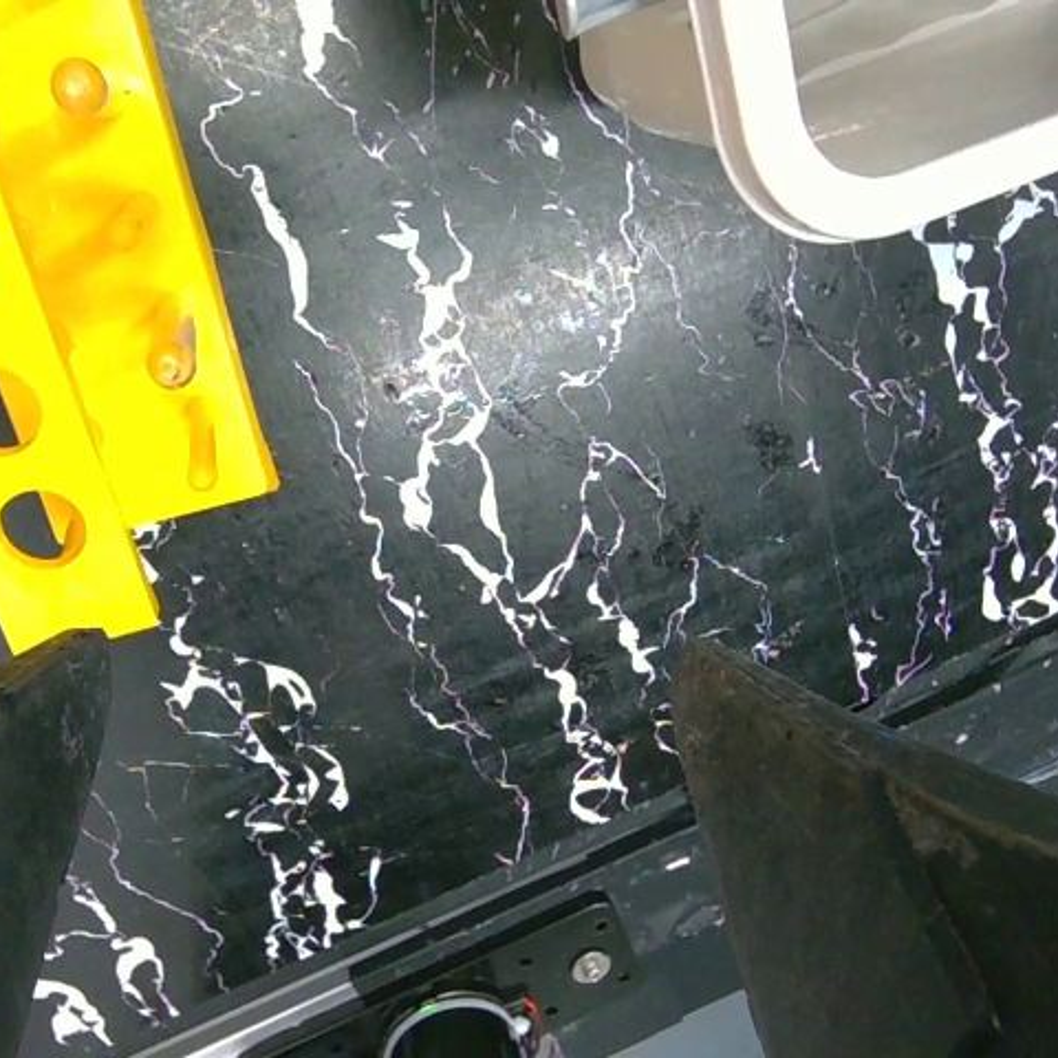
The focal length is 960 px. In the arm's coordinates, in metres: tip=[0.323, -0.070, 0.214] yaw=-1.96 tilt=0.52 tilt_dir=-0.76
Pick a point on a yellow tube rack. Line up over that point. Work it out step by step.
Yellow tube rack: at (18, 78)
Spot straight below the gripper: (278, 374)
Gap right in the picture ≈ -0.069 m
Gap up in the picture ≈ 0.090 m
Picture right, in the arm's axes = (cos(yaw), sin(yaw)) = (cos(-1.96), sin(-1.96)) = (-0.379, -0.925)
Picture up, in the arm's axes = (-sin(yaw), cos(yaw)) = (0.925, -0.379)
Move = gap right × picture right + gap up × picture up = -0.069 × (-0.379, -0.925) + 0.090 × (0.925, -0.379) = (0.109, 0.030) m
Goal = tip + move = (0.323, -0.070) + (0.109, 0.030) = (0.432, -0.040) m
Distance to move = √(0.109² + 0.030²) = 0.113 m
Lined up already (within 0.02 m)? 0.113 ≥ 0.02, so no
